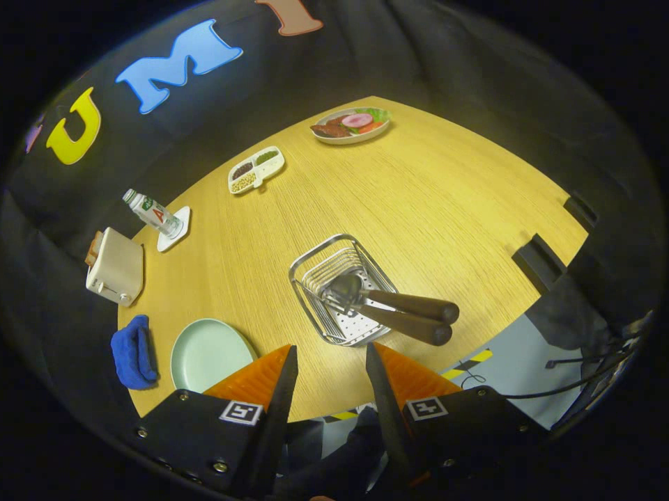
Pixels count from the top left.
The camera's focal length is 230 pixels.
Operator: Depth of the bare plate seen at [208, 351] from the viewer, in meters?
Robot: The bare plate seen at [208, 351] sits about 0.319 m away.
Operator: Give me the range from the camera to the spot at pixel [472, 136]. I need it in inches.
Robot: About 16.0 in.
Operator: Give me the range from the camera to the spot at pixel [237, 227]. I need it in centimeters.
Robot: It's about 49.3 cm away.
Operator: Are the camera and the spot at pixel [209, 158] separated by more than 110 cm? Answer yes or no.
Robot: no
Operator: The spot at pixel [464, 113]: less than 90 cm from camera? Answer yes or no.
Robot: yes
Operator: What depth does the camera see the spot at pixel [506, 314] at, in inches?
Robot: About 8.2 in.
